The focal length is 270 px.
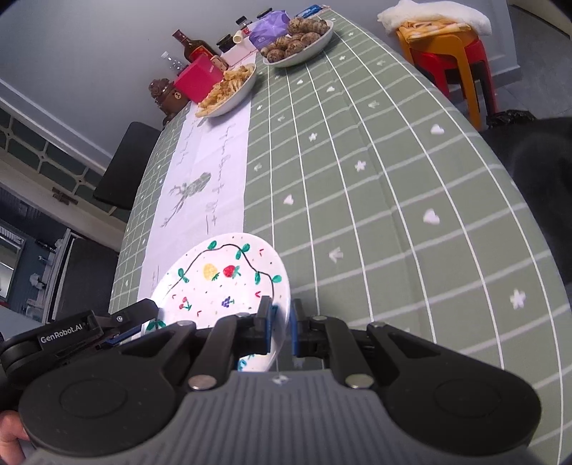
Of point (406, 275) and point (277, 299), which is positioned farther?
point (406, 275)

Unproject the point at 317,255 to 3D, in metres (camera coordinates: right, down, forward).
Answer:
(0.036, 0.015, 0.272)

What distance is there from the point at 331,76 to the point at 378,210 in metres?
0.30

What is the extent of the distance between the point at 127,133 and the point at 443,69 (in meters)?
1.18

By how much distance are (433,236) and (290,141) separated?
26.1 centimetres

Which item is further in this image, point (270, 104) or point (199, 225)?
point (270, 104)

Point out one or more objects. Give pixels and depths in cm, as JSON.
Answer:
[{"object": "plate", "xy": [222, 283], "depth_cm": 19.1}]

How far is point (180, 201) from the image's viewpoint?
0.53 metres

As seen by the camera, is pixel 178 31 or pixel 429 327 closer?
pixel 429 327

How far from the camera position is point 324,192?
0.995ft

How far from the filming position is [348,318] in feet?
0.73

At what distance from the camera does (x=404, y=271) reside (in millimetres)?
210

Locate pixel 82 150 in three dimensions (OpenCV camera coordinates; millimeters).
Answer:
(-1102, -499, 1109)

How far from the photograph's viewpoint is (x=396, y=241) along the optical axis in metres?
0.23

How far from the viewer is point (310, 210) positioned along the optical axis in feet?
1.00

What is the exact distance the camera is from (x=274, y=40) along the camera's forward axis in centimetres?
65.2

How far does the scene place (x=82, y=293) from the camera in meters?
0.62

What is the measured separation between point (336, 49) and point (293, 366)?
559 mm
